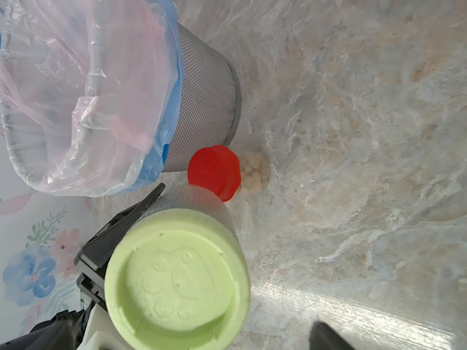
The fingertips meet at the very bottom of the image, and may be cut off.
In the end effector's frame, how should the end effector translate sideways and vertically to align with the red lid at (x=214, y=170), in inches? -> The gripper should go 0.9 in to the right and 1.8 in down.
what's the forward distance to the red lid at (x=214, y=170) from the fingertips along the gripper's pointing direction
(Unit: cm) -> Estimated 24.5 cm.
